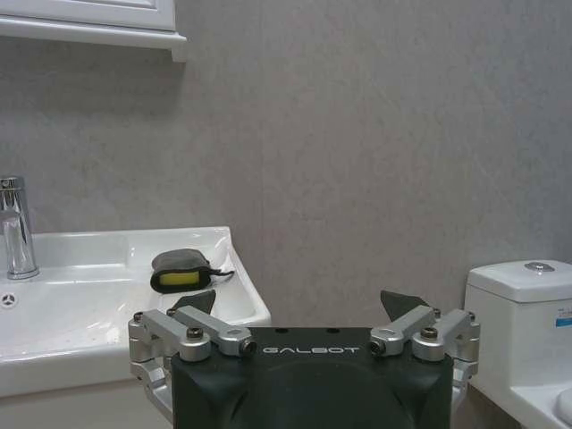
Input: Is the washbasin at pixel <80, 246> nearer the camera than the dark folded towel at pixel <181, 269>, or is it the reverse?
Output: dark folded towel
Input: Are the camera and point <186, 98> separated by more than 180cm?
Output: No.
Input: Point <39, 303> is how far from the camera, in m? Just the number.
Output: 0.630
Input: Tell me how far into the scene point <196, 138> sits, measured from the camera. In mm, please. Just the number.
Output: 786
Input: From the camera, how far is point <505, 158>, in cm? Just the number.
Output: 99.8
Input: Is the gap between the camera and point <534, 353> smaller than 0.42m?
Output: No.
